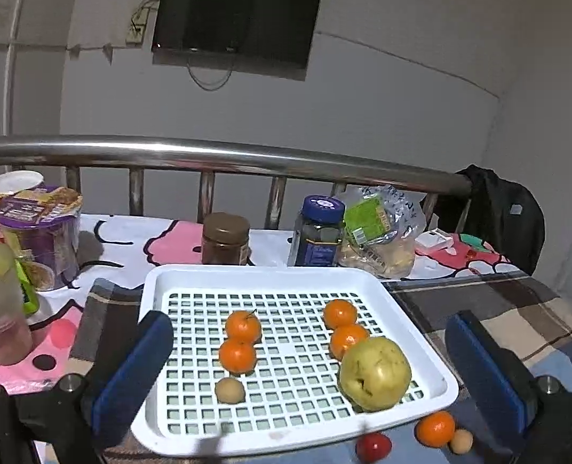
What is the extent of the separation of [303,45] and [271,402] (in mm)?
1548

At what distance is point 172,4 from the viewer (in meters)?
1.170

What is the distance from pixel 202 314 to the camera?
382 mm

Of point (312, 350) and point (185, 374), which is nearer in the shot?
point (185, 374)

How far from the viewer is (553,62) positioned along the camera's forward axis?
136.0cm

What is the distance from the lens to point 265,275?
1.439 feet

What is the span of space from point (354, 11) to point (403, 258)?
4.899ft

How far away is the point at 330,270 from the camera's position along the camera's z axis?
1.541 ft

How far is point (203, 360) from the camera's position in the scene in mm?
317

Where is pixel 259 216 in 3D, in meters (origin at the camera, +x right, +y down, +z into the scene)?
(-0.148, -0.087, 1.799)

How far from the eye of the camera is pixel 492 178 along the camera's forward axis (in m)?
0.773

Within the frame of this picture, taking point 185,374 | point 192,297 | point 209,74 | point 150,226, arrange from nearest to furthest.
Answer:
point 185,374, point 192,297, point 150,226, point 209,74

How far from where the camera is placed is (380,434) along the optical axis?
24.4 cm

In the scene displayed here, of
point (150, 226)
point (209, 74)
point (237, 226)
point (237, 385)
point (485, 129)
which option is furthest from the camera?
point (485, 129)

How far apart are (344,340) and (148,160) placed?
0.465m

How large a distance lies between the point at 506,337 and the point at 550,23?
2.267 meters

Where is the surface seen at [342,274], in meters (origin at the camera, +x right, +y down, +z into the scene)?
(0.082, 0.062, 0.472)

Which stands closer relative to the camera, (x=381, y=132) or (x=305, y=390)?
(x=305, y=390)

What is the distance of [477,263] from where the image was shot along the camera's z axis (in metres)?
0.650

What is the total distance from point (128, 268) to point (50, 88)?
135.2 cm

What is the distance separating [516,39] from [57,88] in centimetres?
290.5

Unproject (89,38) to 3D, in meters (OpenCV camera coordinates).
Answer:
(-0.995, -0.933, 1.197)

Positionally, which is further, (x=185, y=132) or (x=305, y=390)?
(x=185, y=132)
